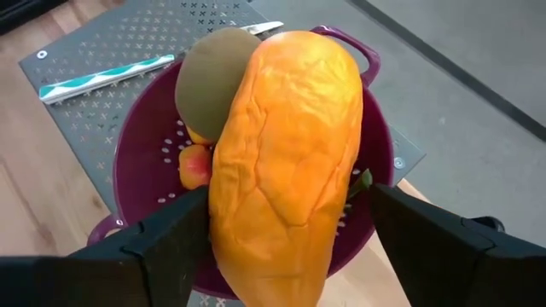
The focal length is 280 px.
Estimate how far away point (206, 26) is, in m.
0.28
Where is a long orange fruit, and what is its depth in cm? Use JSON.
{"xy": [285, 161], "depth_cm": 8.6}
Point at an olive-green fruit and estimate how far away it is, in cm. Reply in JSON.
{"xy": [209, 77], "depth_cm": 13.6}
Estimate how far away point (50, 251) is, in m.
0.33
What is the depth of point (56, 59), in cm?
26.7
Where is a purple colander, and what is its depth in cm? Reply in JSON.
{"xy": [137, 161], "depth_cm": 16.3}
